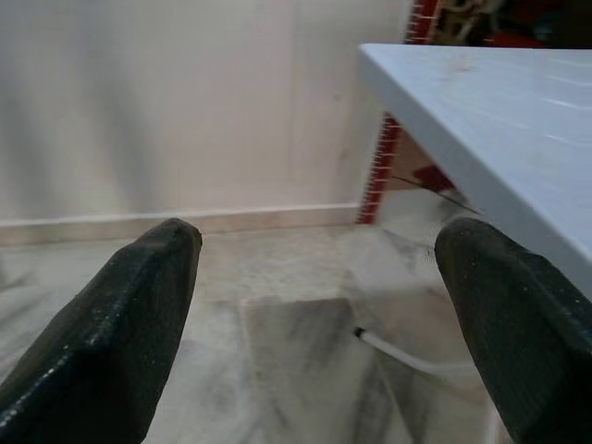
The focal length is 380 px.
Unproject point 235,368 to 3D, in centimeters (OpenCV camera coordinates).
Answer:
(-14.6, 37.1, 91.7)

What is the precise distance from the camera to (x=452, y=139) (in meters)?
0.378

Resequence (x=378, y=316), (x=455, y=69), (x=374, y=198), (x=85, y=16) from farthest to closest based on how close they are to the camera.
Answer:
(x=374, y=198), (x=378, y=316), (x=85, y=16), (x=455, y=69)

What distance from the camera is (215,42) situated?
91.0cm

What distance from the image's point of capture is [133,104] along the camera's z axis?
3.148 feet

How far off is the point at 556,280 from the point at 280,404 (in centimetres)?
90.8

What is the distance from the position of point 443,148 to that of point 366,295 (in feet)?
2.585

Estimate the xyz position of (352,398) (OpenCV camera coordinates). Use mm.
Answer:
(136, 429, 887)

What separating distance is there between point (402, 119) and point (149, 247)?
0.442 metres

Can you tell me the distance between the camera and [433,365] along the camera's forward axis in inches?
37.64

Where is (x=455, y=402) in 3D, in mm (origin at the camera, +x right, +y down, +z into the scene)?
(383, 445, 895)

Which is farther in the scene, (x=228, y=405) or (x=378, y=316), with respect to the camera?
(x=378, y=316)

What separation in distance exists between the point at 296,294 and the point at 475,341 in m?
1.036

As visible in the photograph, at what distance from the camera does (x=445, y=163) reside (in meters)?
0.389

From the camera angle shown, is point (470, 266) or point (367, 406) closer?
point (470, 266)

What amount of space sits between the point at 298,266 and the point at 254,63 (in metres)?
0.605

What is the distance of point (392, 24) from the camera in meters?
0.962

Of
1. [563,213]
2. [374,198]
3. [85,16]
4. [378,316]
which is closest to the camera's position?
[563,213]

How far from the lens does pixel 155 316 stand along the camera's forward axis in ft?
0.232

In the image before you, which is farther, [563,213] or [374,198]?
[374,198]

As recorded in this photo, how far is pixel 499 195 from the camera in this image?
32.0 cm

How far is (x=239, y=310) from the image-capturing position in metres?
1.043

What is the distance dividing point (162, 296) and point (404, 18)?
1.072 m
